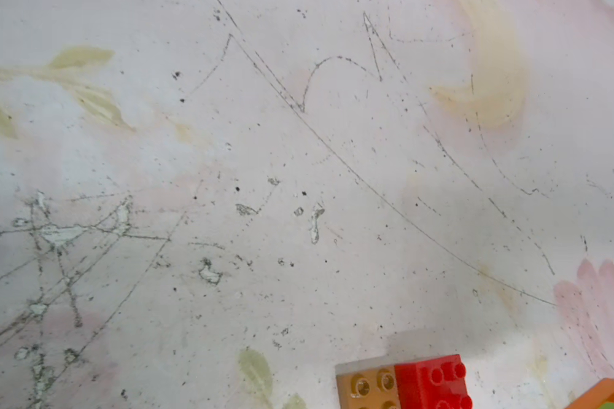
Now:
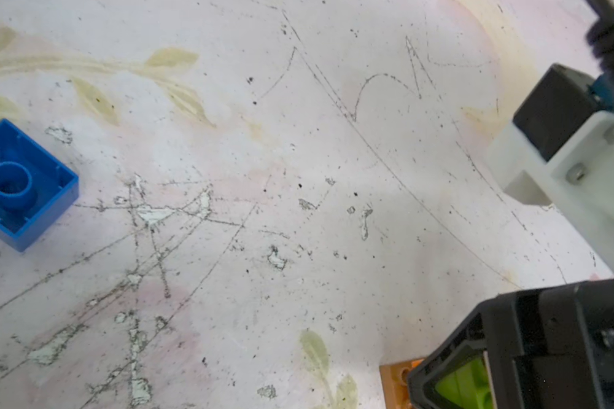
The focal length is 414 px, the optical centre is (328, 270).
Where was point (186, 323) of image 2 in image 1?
[101, 353]
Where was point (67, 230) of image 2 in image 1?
out of view
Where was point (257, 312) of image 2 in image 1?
[187, 334]
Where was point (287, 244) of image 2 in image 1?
[222, 255]
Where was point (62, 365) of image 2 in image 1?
out of view
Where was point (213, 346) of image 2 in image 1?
[135, 375]
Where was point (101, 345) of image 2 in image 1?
out of view
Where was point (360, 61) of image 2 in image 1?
[309, 44]
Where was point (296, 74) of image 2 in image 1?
[232, 64]
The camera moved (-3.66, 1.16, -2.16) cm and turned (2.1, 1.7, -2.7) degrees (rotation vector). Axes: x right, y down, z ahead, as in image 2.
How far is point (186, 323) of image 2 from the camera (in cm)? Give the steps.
Same point in image 1: (101, 353)
Lens distortion: small
Corrected for the turn = (101, 353) rotated by (-2.1, -1.7, 2.7) degrees = (79, 359)
Shift in x = 79 − 186 = -107 px
Pixels from centre = 79 − 328 = -249 px
Depth = (focal length × move right − pixels from centre × move ahead) / shift = (414 × (-3.66) − (-249) × (-2.16)) / (-107) = (-1515.24 − 537.84) / (-107) = -2053.08 / (-107) = 19.2 cm
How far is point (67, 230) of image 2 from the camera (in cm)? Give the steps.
Same point in image 1: out of view, so can't triangulate
Estimated depth ≈ 17.6 cm
